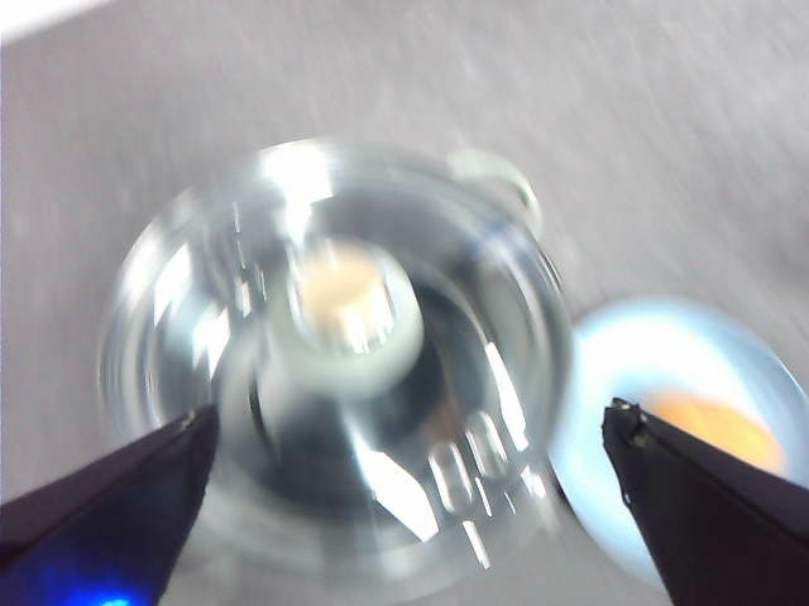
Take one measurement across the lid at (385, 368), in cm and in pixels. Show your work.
Real span ≈ 23.5 cm
Opposite edges: (105, 335), (560, 390)
Span in the image = sqrt((560 - 105)^2 + (390 - 335)^2) = 458 px
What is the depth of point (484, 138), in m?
0.523
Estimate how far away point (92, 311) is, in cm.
44.0
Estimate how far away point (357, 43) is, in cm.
55.9
